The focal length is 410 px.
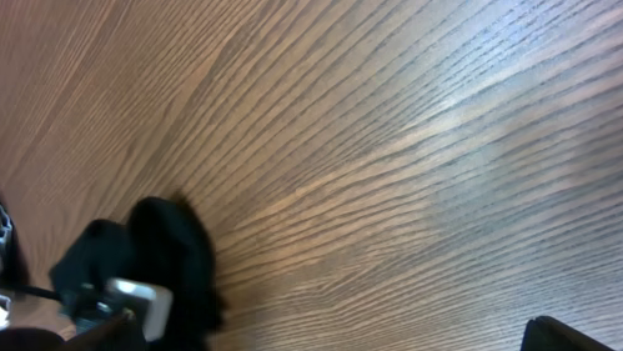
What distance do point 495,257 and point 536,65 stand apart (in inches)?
4.35

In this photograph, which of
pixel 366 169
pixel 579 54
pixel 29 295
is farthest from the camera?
pixel 29 295

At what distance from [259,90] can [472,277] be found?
0.193 metres

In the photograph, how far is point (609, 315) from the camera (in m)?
0.207

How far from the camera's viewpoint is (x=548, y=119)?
0.661 feet

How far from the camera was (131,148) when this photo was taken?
0.398 meters

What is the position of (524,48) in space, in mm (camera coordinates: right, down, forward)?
(108, -64, 200)

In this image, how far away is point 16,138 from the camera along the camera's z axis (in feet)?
1.702

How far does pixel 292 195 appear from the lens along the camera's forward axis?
306mm

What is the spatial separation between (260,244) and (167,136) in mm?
127

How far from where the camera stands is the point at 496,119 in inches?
8.48

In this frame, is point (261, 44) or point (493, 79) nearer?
point (493, 79)

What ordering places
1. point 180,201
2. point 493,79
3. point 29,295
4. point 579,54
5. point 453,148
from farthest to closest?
point 29,295 → point 180,201 → point 453,148 → point 493,79 → point 579,54

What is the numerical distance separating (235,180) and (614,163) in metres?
0.255

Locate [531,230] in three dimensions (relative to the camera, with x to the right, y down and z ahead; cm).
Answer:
(12.4, 3.1, 21.9)

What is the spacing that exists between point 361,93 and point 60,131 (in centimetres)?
36.9

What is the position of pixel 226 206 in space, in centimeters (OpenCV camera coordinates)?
(-7.1, 2.7, 34.7)

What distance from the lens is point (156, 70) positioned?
1.148 feet

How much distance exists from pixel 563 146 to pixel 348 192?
0.132 metres

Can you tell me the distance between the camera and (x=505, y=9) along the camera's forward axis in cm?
20.0

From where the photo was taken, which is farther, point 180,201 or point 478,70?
point 180,201

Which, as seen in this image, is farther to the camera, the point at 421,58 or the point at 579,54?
the point at 421,58

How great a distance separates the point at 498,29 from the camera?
204 mm
